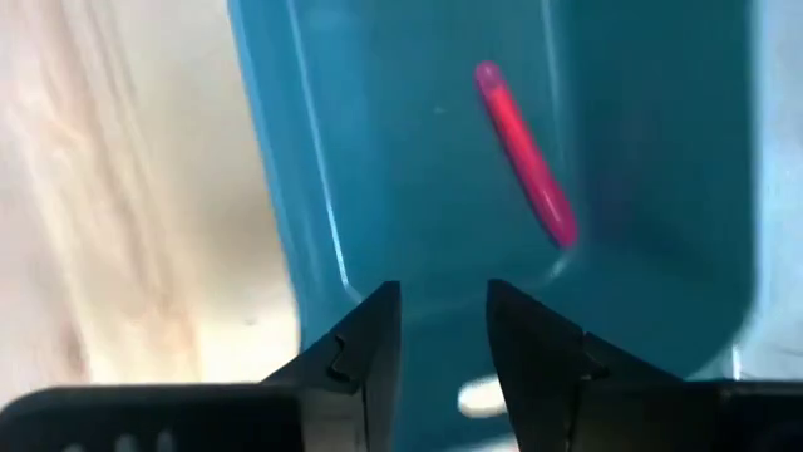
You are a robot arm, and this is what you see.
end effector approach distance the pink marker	85 mm
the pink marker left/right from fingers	right: 42 mm
